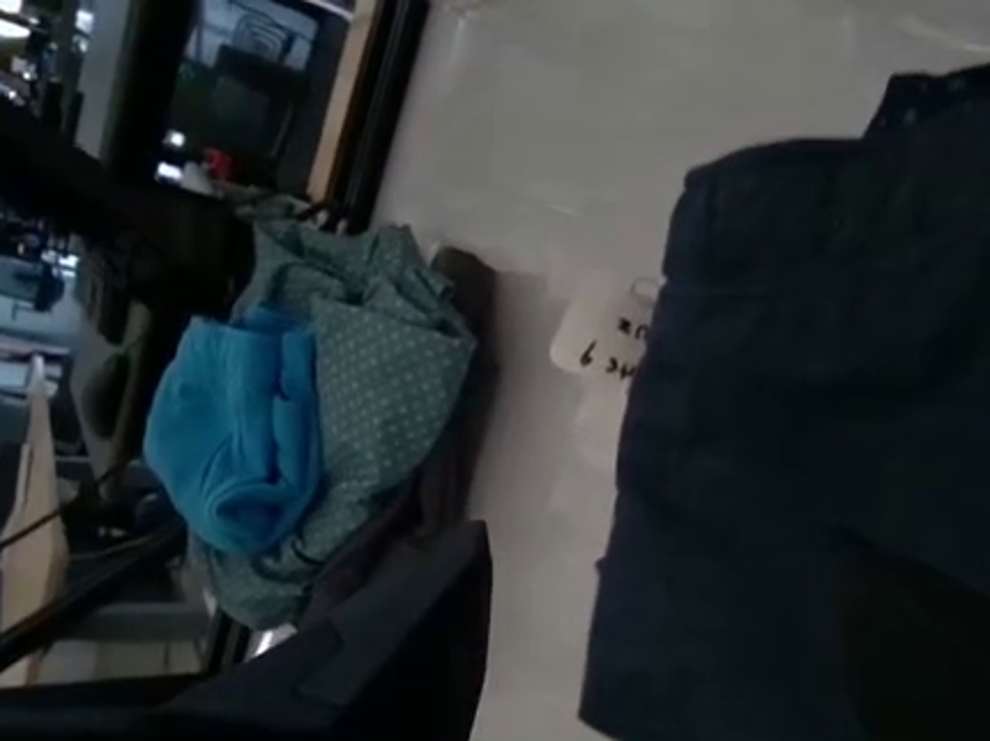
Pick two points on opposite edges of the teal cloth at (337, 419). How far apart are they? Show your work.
Actual size ≈ 24.0 cm
Edges: (303, 601), (374, 230)
Size in pixels = √((374 - 303)² + (601 - 230)²) = 378 px
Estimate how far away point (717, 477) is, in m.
0.20
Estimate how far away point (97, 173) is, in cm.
48.7
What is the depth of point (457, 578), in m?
0.08
